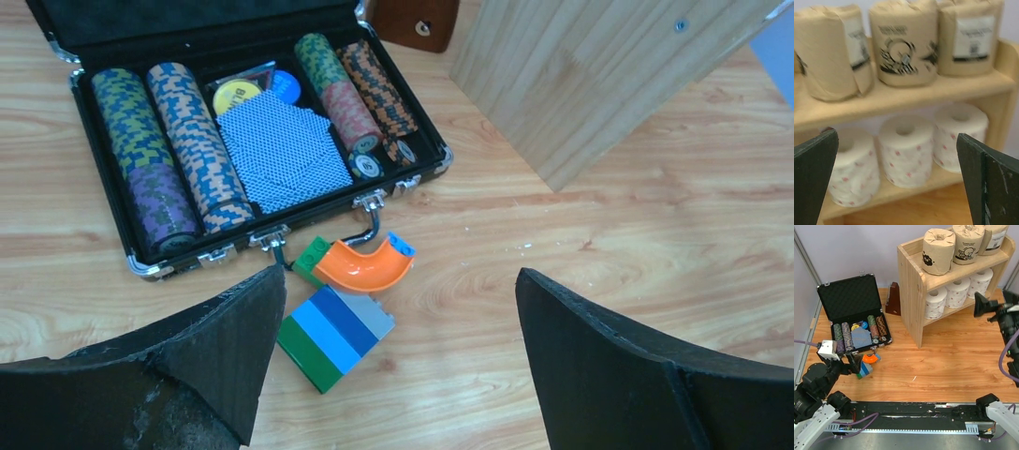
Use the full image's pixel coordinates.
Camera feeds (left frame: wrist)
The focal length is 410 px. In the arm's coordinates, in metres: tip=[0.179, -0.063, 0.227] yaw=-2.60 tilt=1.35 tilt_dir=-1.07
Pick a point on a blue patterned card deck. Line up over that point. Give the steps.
Blue patterned card deck: at (281, 150)
Going straight down, the gripper lands at: (348, 356)
Offset right in the image ≈ -0.076 m
Offset up in the image ≈ 0.182 m
Image right, in the arm's axes = (cos(yaw), sin(yaw)) = (cos(-2.60), sin(-2.60)) = (-0.857, -0.516)
Image up, in the arm's axes = (-sin(yaw), cos(yaw)) = (0.516, -0.857)
Move = offset right · image right + offset up · image up = -0.076 · (-0.857, -0.516) + 0.182 · (0.516, -0.857) = (0.159, -0.117) m
Target = tip + move = (0.179, -0.063) + (0.159, -0.117) = (0.338, -0.180) m
Length of the move = √(0.159² + (-0.117)²) = 0.197 m
Lined up already (within 0.02 m)? 0.197 ≥ 0.02, so no
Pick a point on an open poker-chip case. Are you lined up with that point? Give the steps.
Open poker-chip case: at (281, 221)
Going straight down, the gripper lands at: (348, 356)
Offset right in the image ≈ -0.065 m
Offset up in the image ≈ 0.107 m
Image right, in the arm's axes = (cos(yaw), sin(yaw)) = (cos(-2.60), sin(-2.60)) = (-0.857, -0.516)
Image up, in the arm's axes = (-sin(yaw), cos(yaw)) = (0.516, -0.857)
Move = offset right · image right + offset up · image up = -0.065 · (-0.857, -0.516) + 0.107 · (0.516, -0.857) = (0.111, -0.058) m
Target = tip + move = (0.179, -0.063) + (0.111, -0.058) = (0.290, -0.121) m
Length of the move = √(0.111² + (-0.058)²) = 0.125 m
Lined up (within 0.02 m)? 0.125 ≥ 0.02, so no
